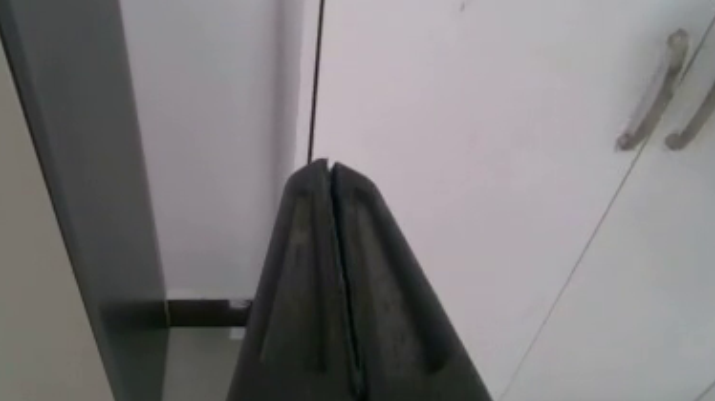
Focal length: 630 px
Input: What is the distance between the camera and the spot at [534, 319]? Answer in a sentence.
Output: The distance from the camera to the spot at [534, 319] is 57.2 centimeters.
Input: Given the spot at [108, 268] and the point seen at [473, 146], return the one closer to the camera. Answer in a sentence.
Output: Comparing how far the spot at [108, 268] and the point seen at [473, 146] are from the camera, the nearer is the point seen at [473, 146].
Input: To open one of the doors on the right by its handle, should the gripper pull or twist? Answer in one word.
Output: Pull
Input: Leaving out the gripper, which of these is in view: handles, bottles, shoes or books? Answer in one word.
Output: Handles
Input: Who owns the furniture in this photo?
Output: Can't tell from the photo
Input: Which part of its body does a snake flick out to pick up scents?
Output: Its forked tongue
